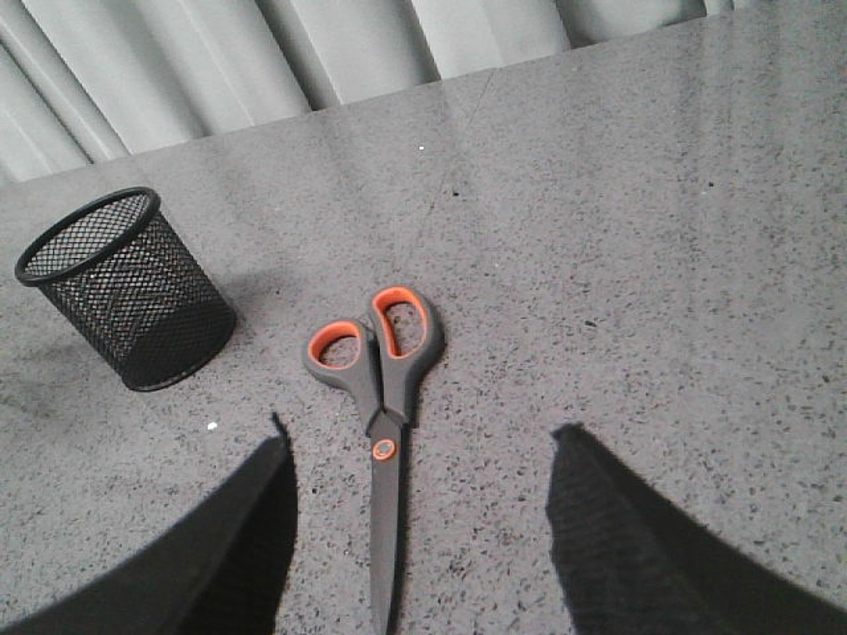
Question: How much approach distance remains between the fingertips and the scissors @ 384,377? (Unit: cm)
Answer: 19.6

Question: how much left or right till im lined up with the scissors @ 384,377
(Unit: cm) Use signs: + is left.
Answer: +2.0

